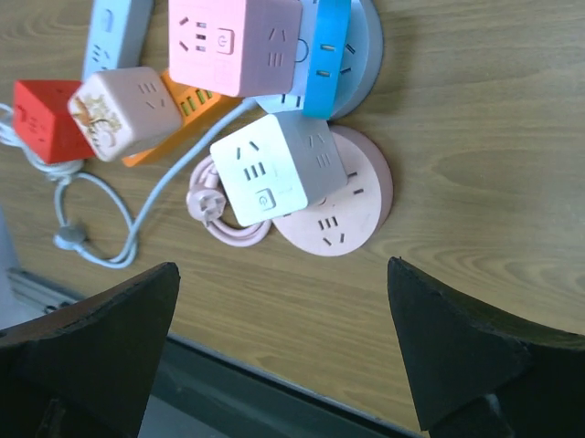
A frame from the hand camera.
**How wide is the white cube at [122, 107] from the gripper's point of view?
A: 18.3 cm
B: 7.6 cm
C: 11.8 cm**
B

